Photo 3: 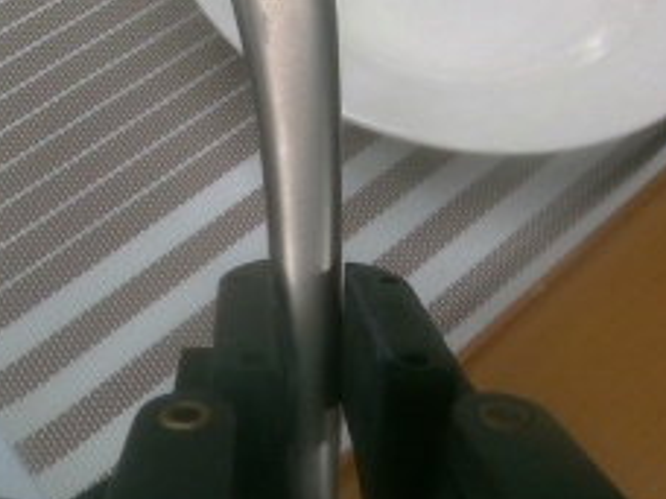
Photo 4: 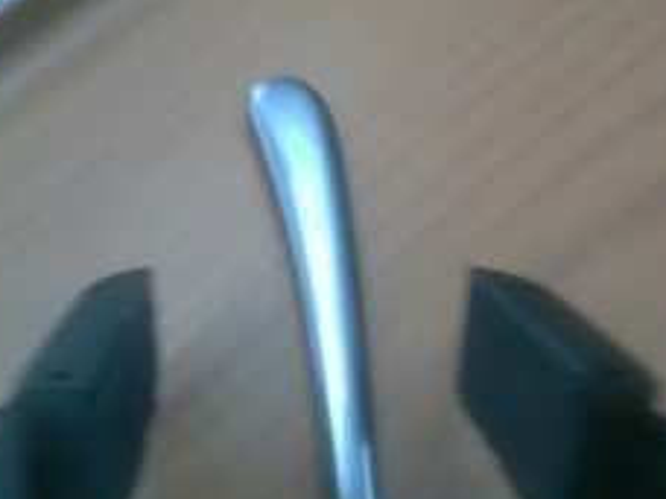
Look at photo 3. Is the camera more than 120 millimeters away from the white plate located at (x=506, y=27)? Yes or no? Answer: yes
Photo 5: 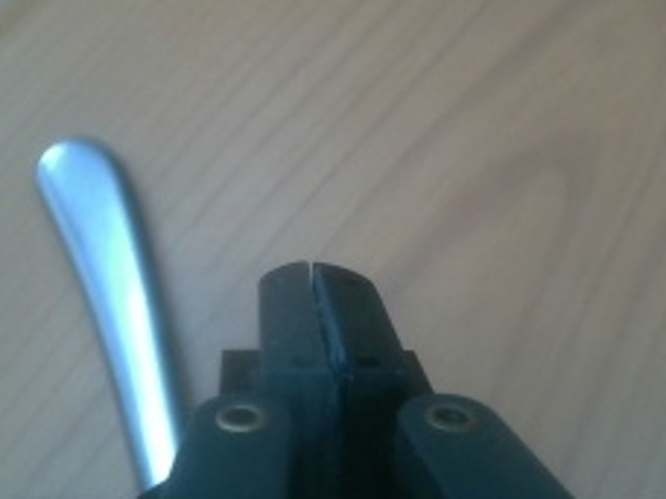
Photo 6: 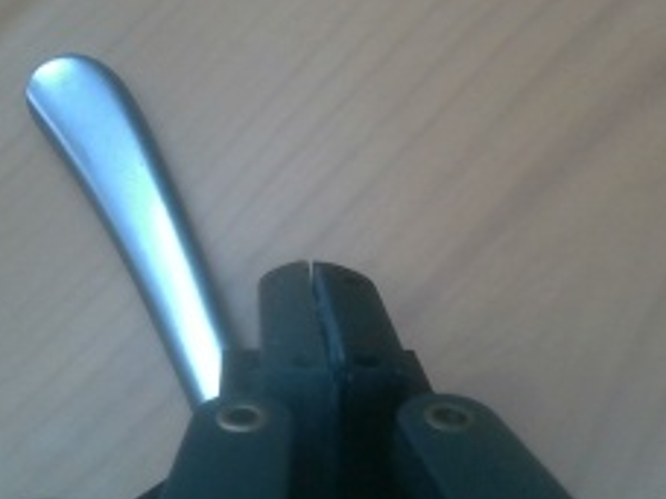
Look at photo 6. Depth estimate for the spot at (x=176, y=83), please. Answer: 127 millimeters
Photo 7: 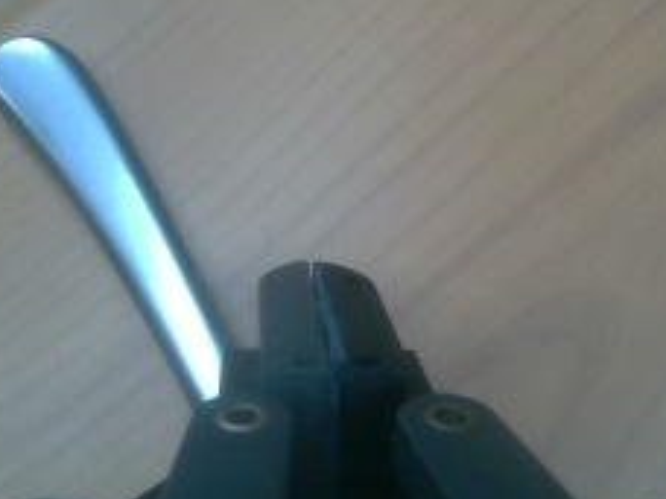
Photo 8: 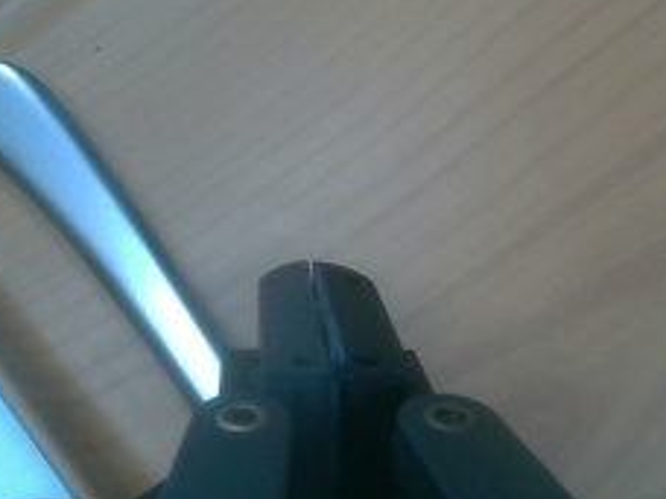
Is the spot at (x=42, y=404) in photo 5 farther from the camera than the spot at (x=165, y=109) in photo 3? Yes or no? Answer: no
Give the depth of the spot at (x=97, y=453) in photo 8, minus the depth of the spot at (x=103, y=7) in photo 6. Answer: -26 millimeters
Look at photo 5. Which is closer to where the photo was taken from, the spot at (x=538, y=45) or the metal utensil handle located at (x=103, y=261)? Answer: the metal utensil handle located at (x=103, y=261)
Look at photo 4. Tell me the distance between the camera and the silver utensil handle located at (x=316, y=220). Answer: 139 millimeters
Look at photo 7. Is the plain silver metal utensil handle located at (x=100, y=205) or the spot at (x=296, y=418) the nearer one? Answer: the spot at (x=296, y=418)
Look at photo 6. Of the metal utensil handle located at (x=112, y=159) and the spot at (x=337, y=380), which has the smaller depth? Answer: the spot at (x=337, y=380)
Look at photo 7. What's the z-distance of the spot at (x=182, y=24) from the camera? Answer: 130 millimeters
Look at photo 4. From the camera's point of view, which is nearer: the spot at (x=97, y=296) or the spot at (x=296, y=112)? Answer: the spot at (x=97, y=296)
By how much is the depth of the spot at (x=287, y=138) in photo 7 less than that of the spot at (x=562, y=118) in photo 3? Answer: 89 millimeters
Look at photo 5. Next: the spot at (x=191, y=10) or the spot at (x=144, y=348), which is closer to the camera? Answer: the spot at (x=144, y=348)
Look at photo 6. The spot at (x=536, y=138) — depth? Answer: 132 millimeters
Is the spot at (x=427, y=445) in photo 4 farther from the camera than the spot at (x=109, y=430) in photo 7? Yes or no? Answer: yes
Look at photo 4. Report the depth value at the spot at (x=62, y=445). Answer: 64 millimeters
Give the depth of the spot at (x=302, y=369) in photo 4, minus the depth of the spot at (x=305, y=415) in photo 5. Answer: 57 millimeters
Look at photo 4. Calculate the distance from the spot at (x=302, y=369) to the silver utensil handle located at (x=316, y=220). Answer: 32 millimeters
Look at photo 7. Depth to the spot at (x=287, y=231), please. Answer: 120 millimeters
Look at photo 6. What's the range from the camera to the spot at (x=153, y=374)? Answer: 109 millimeters
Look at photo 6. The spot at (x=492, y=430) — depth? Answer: 71 millimeters
